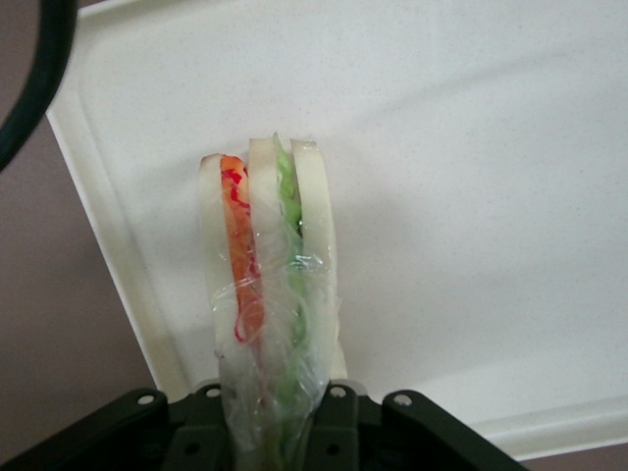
How far does the spot at pixel (445,297) lie from the point of view of this shot? Answer: 197 mm
distance camera the spot at pixel (340,405) Answer: 110 mm
How far is the spot at pixel (46,177) from me, looking through this camera? Answer: 189 mm
For this image, determine the depth of the spot at pixel (114,165). Answer: 184 mm
Depth reading at the spot at pixel (394,223)? Answer: 188 mm
